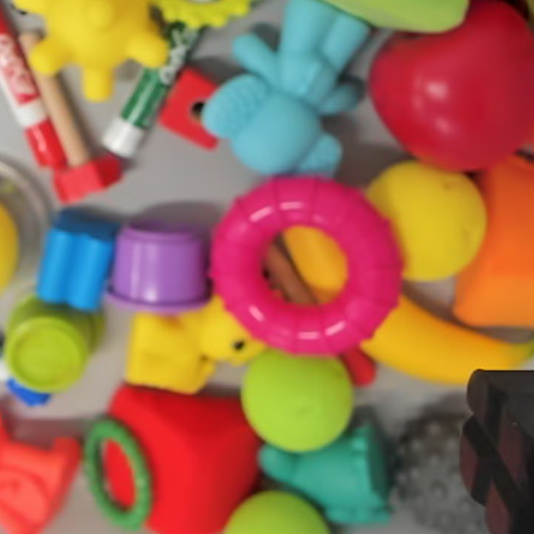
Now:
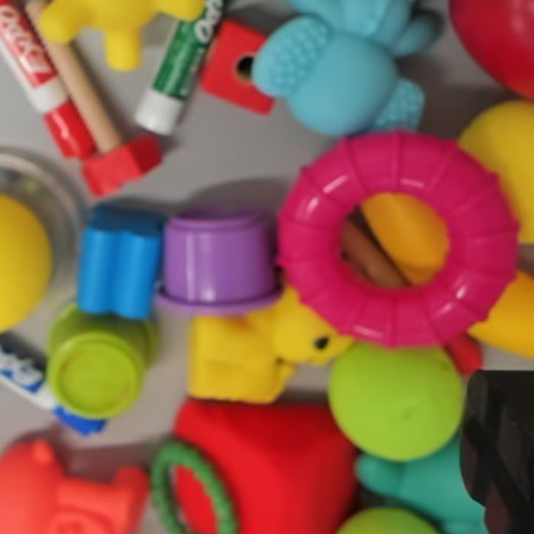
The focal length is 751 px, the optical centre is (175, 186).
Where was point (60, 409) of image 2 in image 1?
[11, 381]
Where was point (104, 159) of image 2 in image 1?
[73, 172]
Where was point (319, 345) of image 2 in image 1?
[236, 347]
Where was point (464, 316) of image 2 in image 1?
[353, 334]
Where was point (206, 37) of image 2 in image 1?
[168, 80]
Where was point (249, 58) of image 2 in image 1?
[201, 103]
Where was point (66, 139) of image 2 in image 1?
[42, 151]
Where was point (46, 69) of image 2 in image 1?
[31, 90]
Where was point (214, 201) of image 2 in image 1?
[163, 216]
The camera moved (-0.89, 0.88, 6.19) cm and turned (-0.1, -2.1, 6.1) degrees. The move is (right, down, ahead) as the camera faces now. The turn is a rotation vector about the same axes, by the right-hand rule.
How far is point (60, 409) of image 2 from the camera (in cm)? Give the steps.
Match in image 1: (11, 381)
Lens distortion: small
Corrected for the turn = (11, 381) rotated by (0.1, 2.1, -6.1) degrees = (61, 393)
Disparity in y = 393 - 409 = -16 px
Pixels from centre = 393 - 186 = 207 px
Depth = (focal length * move down - pixels from centre * move ahead) / disparity = (751 * 0.88 - 207 * 6.19) / (-16) = (660.88 - 1281.33) / (-16) = -620.45 / (-16) = 38.8 cm
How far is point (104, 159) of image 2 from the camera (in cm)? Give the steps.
Match in image 1: (73, 172)
Lens distortion: small
Corrected for the turn = (73, 172) rotated by (0.1, 2.1, -6.1) degrees = (100, 180)
Disparity in y = 180 - 159 = 21 px
Pixels from centre = 180 - 186 = -6 px
Depth = (focal length * move down - pixels from centre * move ahead) / disparity = (751 * 0.88 - (-6) * 6.19) / 21 = (660.88 - (-37.14)) / 21 = 698.02 / 21 = 33.2 cm
